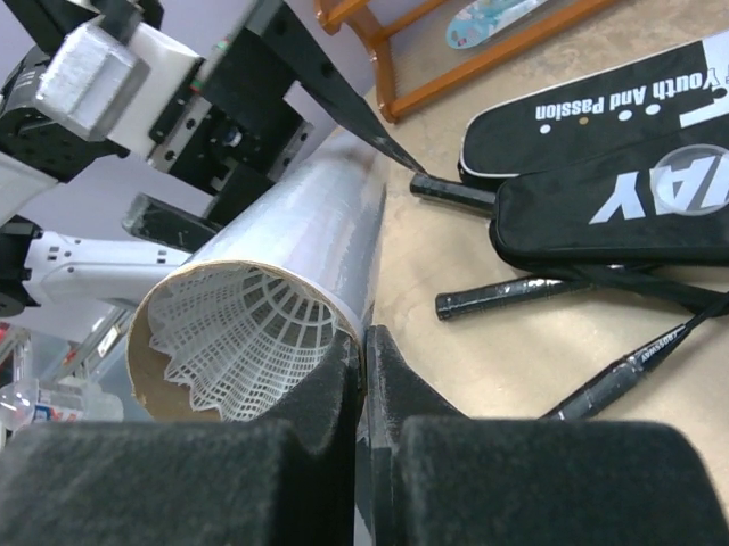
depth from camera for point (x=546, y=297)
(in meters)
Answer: 0.471
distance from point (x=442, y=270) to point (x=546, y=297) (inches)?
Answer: 4.9
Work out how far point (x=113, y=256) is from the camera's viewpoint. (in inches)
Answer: 20.0
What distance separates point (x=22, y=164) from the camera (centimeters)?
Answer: 35.5
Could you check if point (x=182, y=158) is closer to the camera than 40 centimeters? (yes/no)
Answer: yes
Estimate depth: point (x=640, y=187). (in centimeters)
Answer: 43.9
